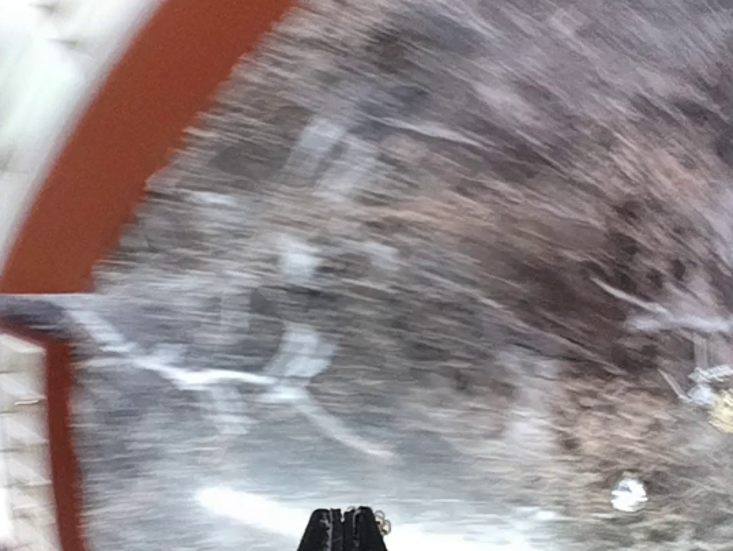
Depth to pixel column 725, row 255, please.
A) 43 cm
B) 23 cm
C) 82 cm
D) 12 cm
D
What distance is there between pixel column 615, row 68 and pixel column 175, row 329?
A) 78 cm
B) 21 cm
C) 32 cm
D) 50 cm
B
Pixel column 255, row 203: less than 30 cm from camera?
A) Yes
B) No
A
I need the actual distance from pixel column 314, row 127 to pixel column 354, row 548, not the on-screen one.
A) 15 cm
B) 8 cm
A
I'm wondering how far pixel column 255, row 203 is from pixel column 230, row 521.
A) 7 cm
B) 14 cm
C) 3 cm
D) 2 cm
B
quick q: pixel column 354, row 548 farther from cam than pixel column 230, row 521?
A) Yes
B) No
B
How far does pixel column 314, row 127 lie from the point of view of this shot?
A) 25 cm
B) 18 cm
B
